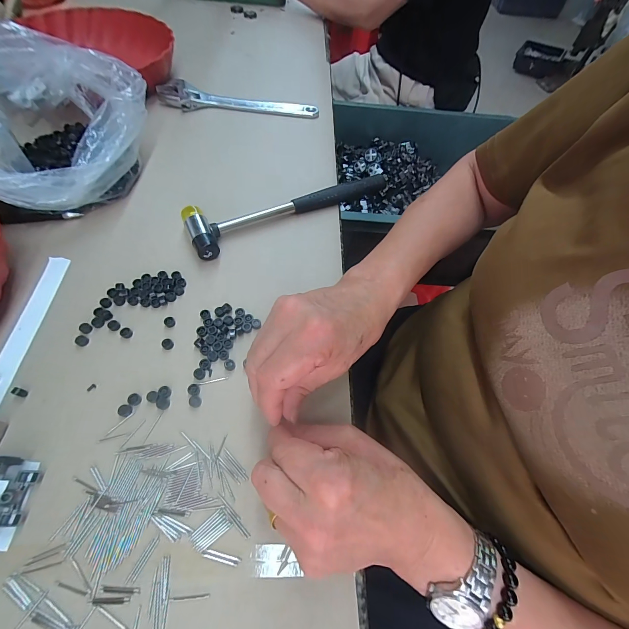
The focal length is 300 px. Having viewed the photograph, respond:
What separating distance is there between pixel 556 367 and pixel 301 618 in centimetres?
21.7

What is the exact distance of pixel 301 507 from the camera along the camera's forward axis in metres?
0.167

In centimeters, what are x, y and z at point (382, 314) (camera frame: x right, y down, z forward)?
(5.1, 0.0, 22.9)

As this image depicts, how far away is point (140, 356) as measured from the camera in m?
0.265

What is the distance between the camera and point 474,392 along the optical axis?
22.2 centimetres

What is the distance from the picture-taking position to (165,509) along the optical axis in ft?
0.692

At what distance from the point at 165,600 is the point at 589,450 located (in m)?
0.259

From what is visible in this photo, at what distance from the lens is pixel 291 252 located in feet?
1.103

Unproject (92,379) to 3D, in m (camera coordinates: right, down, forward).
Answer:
(-0.183, 0.054, 0.252)

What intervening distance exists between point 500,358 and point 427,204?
0.575ft

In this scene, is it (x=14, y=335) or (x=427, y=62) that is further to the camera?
(x=427, y=62)

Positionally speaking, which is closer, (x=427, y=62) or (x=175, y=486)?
(x=175, y=486)

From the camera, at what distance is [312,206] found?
0.365m

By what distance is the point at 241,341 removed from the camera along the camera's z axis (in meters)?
0.279

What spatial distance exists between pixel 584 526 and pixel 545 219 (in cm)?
18.0

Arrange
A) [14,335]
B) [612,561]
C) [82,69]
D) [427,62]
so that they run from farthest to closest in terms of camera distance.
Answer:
[427,62] > [82,69] > [14,335] > [612,561]

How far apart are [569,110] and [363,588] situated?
0.361 m

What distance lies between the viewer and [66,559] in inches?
7.66

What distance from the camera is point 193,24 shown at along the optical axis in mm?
705

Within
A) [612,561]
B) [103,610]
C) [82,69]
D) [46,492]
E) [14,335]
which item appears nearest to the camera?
[612,561]

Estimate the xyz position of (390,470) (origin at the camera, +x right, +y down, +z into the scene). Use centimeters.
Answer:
(4.8, 9.8, 19.1)

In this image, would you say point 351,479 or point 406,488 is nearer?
point 351,479

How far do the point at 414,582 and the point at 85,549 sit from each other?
212mm
